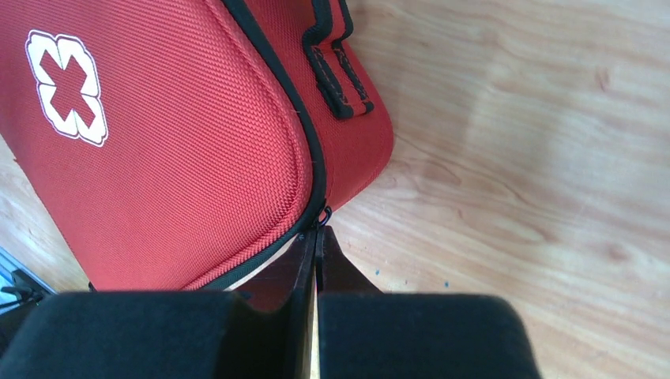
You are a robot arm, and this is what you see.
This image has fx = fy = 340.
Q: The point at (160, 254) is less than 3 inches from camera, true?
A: No
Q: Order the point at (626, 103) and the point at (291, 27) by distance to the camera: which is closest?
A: The point at (291, 27)
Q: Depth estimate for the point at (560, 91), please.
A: 6.2 inches
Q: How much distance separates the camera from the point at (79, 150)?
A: 6.6 inches
